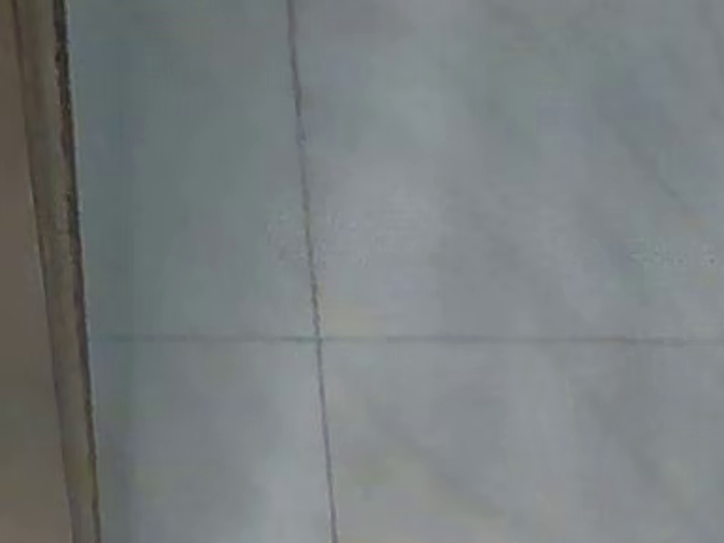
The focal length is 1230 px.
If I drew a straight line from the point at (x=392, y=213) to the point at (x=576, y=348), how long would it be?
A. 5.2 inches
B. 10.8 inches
B.
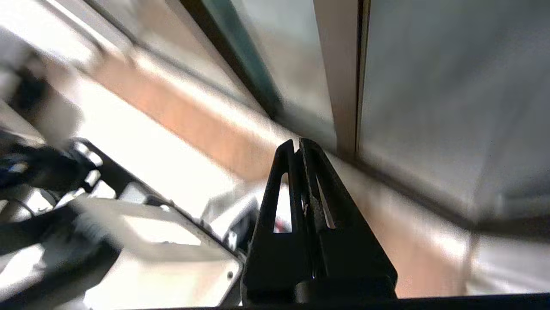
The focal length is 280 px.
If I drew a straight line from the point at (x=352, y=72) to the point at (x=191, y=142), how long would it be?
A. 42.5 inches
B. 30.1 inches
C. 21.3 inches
A.
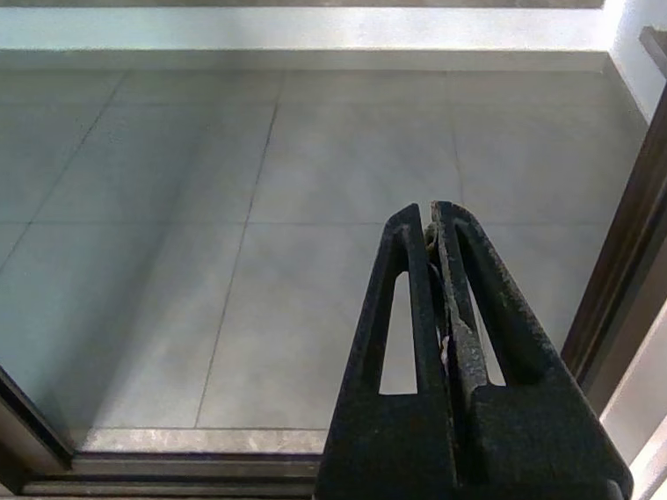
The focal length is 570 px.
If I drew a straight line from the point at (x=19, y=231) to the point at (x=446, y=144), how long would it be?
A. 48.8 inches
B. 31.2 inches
A.
